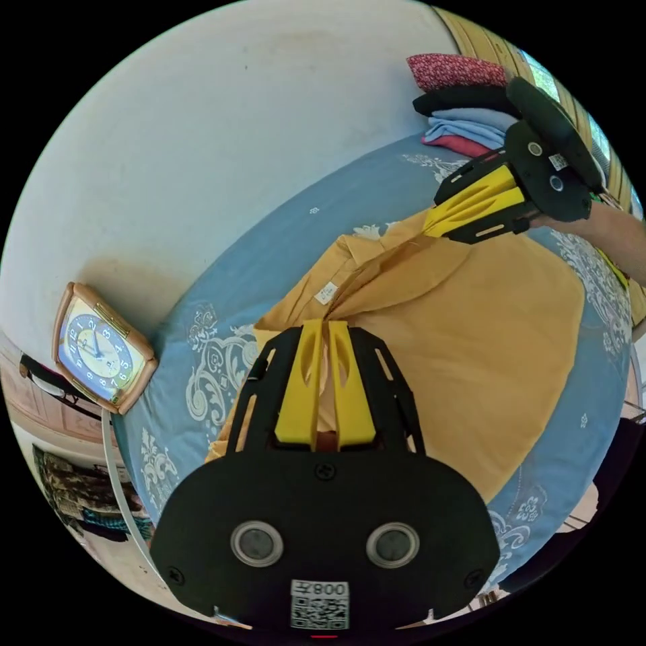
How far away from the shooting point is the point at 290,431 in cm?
6.2

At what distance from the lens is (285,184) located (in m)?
0.496

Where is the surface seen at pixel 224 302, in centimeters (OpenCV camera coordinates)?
(-25.1, -6.7, 42.8)

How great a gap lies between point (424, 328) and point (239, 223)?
584mm

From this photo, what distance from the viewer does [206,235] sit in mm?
464

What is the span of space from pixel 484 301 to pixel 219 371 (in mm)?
508

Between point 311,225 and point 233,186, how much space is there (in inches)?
10.95

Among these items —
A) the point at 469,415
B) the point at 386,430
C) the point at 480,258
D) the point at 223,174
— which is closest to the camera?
the point at 386,430

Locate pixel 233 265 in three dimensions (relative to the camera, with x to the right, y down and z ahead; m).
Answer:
(-0.258, -0.178, 0.474)

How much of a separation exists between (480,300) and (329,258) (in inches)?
10.74

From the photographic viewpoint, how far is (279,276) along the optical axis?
15.55 inches

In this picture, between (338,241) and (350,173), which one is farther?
(350,173)

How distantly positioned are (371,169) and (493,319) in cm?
57.2

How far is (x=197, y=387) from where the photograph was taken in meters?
0.364

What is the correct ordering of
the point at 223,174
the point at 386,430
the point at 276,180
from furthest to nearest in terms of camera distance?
1. the point at 276,180
2. the point at 223,174
3. the point at 386,430

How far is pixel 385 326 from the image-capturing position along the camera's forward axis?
27.9 centimetres

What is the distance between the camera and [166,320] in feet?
1.672

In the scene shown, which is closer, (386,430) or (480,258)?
(386,430)

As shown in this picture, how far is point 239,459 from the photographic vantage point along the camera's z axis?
0.048 meters

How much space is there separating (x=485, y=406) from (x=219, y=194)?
746 millimetres

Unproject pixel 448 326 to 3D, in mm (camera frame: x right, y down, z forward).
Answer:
(178, -4, 240)

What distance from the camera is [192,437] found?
31.9 centimetres

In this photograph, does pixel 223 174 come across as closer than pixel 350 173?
Yes
